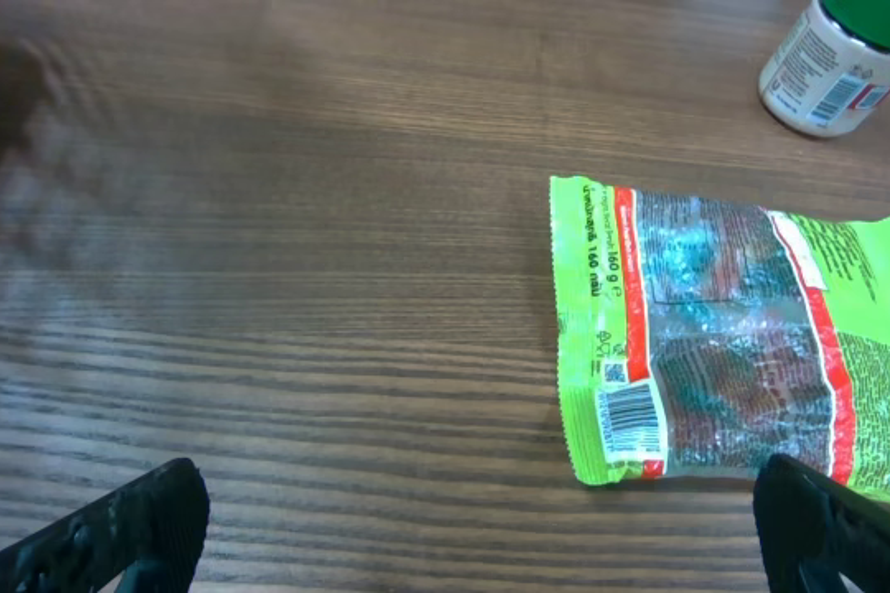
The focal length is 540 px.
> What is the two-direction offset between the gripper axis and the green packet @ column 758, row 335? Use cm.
10.9 cm to the right, then 3.4 cm down
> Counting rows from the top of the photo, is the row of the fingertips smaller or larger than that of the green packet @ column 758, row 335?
larger
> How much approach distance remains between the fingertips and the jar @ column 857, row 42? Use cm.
23.4 cm
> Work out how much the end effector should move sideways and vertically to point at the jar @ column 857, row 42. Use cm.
19.3 cm to the right, then 7.1 cm up
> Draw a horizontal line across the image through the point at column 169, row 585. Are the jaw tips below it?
no
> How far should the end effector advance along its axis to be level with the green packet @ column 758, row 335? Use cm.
11.3 cm
